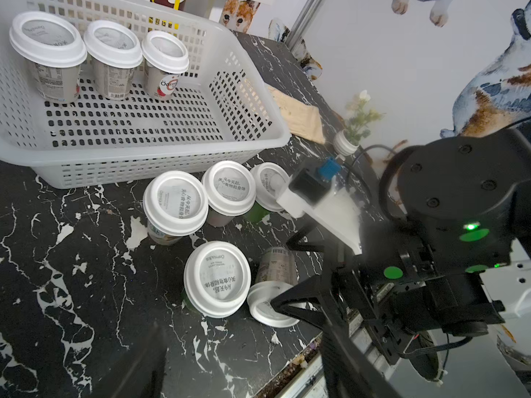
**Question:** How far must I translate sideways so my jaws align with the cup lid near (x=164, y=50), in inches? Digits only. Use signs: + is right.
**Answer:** -5.0

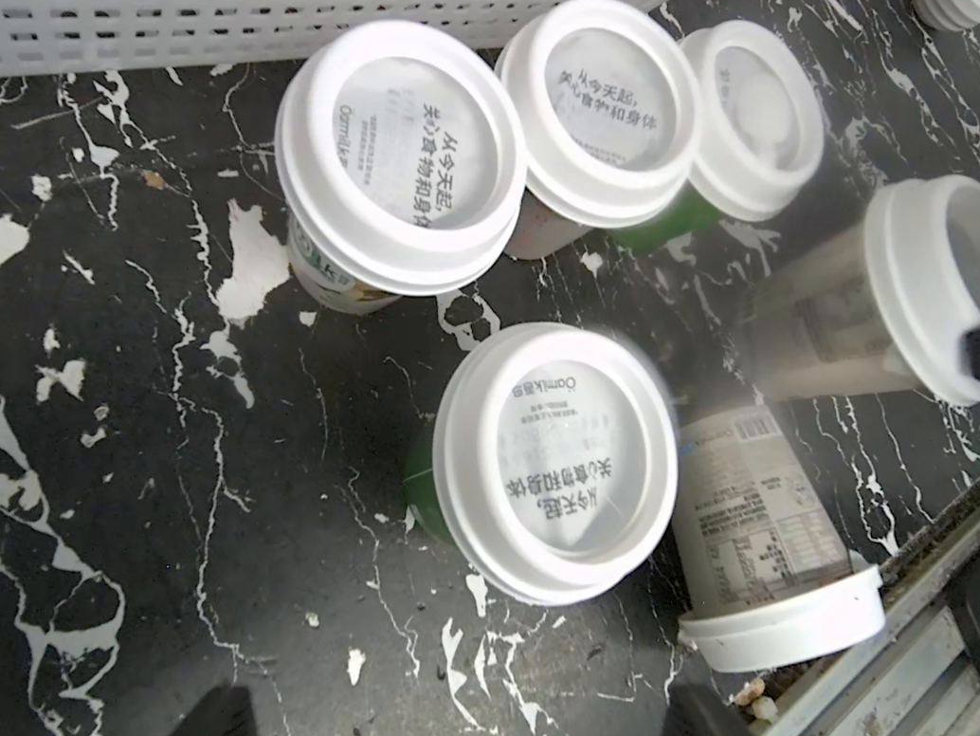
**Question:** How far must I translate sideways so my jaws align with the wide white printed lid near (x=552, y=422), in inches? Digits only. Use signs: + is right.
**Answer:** 1.0

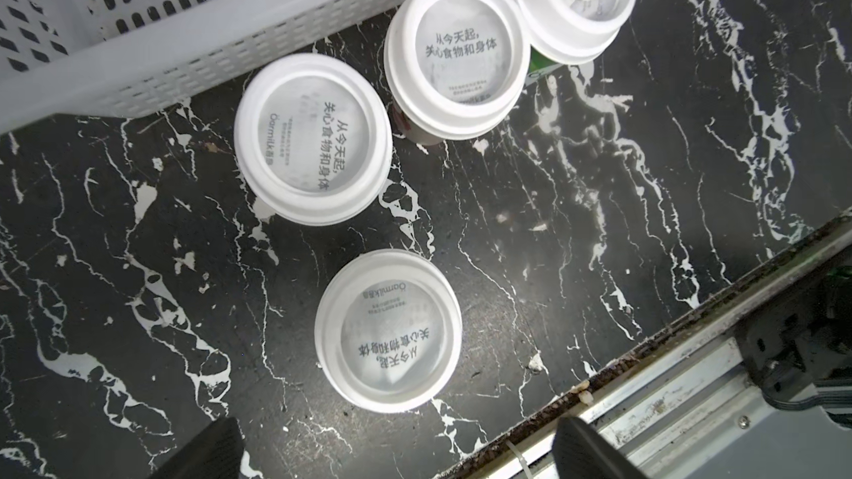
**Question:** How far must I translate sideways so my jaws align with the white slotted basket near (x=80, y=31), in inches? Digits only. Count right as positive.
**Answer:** -7.2

